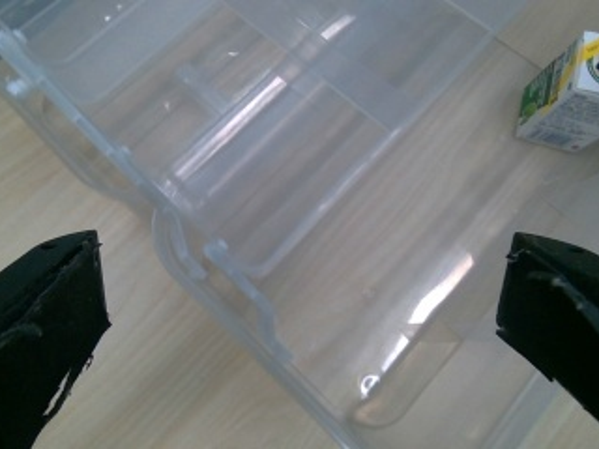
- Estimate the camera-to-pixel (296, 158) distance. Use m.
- About 0.312 m
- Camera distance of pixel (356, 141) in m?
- About 0.320 m
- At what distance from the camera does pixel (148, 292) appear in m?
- About 0.278 m
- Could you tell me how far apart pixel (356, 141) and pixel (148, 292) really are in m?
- About 0.192 m
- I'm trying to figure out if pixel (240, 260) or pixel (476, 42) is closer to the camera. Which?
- Pixel (240, 260)
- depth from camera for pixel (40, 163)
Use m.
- About 0.298 m
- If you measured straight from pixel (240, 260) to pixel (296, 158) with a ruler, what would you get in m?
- About 0.090 m
